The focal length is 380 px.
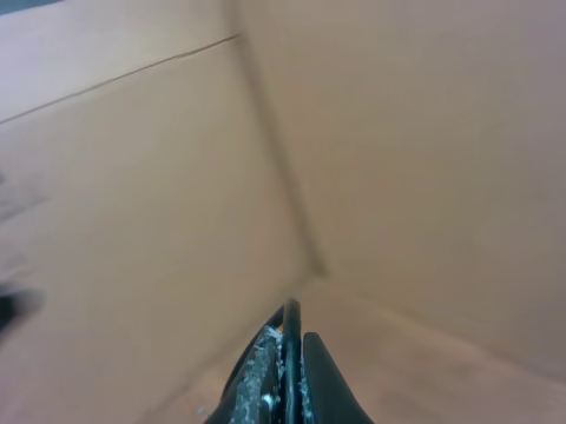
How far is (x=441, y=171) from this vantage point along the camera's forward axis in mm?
594

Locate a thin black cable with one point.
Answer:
(291, 320)

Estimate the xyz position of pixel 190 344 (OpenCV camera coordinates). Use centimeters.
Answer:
(-22.0, 31.7, 92.2)

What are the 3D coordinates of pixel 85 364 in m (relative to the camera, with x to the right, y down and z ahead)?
(-0.399, 0.309, 0.786)

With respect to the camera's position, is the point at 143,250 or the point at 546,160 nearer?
the point at 546,160

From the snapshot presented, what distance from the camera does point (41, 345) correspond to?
28.91 inches

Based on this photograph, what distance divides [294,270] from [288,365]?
40.22 inches

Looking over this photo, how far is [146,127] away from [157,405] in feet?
2.068

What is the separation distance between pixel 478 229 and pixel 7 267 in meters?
0.803

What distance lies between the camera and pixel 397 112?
598mm

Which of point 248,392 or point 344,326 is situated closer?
point 248,392

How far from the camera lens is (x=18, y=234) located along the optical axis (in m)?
0.687

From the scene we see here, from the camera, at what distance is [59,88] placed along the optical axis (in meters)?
0.688

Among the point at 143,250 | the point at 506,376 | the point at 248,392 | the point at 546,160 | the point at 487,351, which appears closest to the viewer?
the point at 248,392

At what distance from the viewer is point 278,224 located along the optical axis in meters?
1.030

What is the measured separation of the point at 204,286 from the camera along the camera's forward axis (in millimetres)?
924

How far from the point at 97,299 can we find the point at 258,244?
1.287 feet

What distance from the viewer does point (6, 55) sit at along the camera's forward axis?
63.8cm
